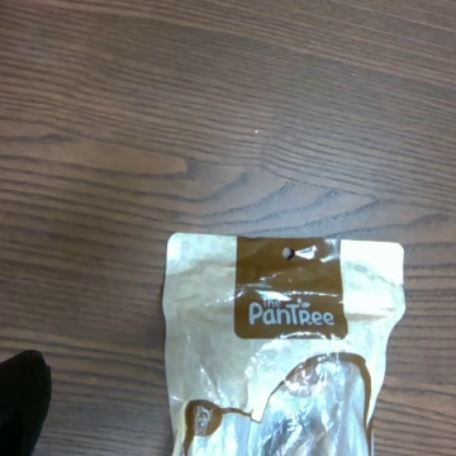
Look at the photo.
Question: Give the along-axis distance from the fingertip plane to the tan Pantree snack pouch near <285, 305>. Roughly is fine.
Answer: ~13 centimetres

Question: Is the gripper to the left of the tan Pantree snack pouch near <285, 305> in the image?
Answer: Yes

